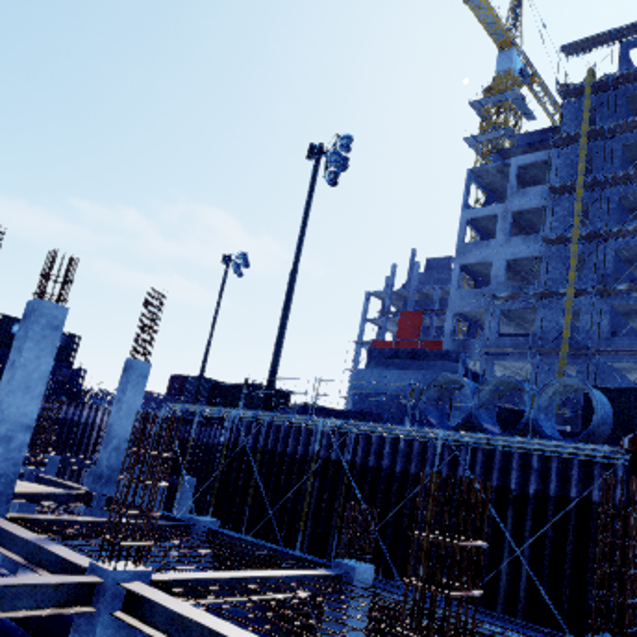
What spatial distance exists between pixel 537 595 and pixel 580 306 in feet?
96.6

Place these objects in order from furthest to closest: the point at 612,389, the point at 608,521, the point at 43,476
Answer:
the point at 612,389 → the point at 43,476 → the point at 608,521

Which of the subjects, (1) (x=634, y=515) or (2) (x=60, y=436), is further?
(2) (x=60, y=436)

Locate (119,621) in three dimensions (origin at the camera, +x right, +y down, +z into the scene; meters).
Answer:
(-2.54, 3.95, 8.00)

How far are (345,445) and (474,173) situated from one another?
3691 cm

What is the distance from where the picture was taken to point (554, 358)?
38756mm

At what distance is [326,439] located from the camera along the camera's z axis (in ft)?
61.5

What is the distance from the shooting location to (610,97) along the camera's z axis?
41.7m

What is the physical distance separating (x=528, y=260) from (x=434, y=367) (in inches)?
1039

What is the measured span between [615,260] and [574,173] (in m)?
7.27

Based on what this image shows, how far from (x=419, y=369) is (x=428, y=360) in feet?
1.70

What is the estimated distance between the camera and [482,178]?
49645 mm

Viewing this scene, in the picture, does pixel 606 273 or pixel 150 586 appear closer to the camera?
pixel 150 586

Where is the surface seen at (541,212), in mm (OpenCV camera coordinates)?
(17585, -8311, 44774)

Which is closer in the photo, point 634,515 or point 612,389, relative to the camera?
point 634,515

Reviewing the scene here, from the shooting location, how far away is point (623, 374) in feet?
131

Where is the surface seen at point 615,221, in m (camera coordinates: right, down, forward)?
(20.40, -6.63, 38.59)

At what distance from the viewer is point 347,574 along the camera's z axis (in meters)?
11.4

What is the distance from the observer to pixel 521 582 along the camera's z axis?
13.3m

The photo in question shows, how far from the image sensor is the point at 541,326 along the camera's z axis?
39.8 m

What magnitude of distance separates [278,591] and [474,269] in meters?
41.4

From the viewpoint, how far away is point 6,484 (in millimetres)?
11855

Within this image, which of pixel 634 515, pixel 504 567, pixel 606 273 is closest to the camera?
pixel 634 515
